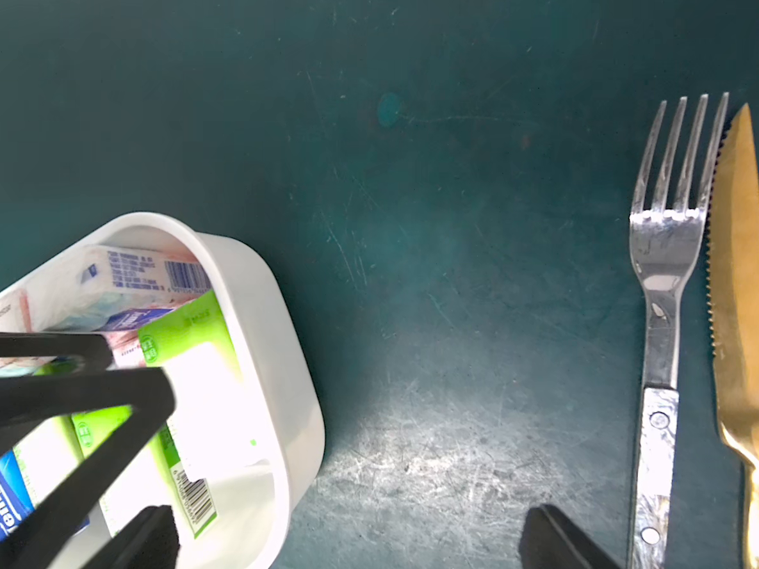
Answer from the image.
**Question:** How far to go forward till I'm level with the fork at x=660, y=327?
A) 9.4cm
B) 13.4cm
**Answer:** A

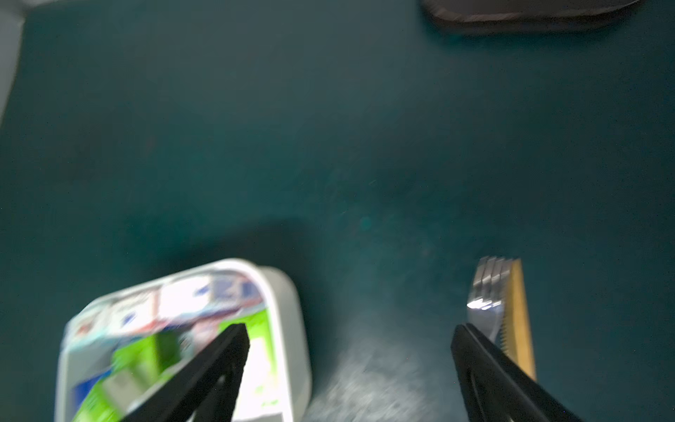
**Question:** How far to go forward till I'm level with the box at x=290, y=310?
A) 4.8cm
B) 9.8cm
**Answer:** B

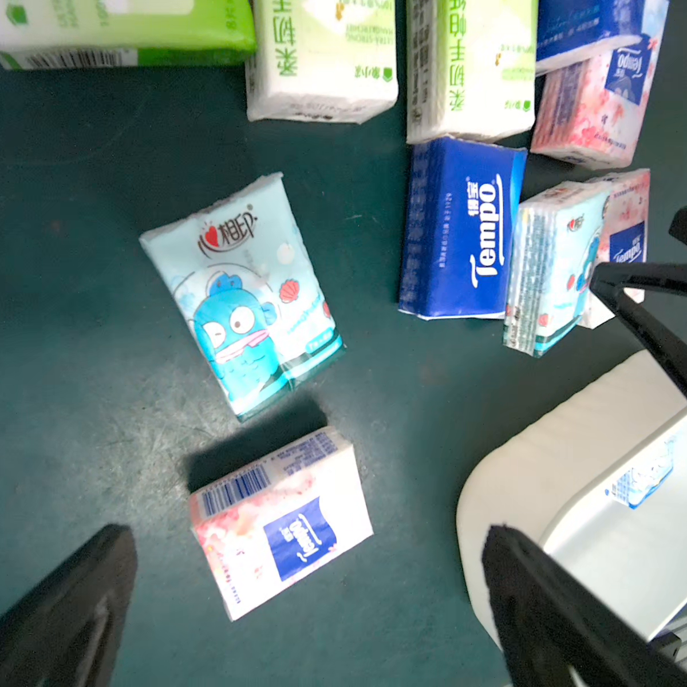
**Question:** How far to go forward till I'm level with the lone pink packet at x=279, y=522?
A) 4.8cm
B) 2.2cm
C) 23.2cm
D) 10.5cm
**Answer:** A

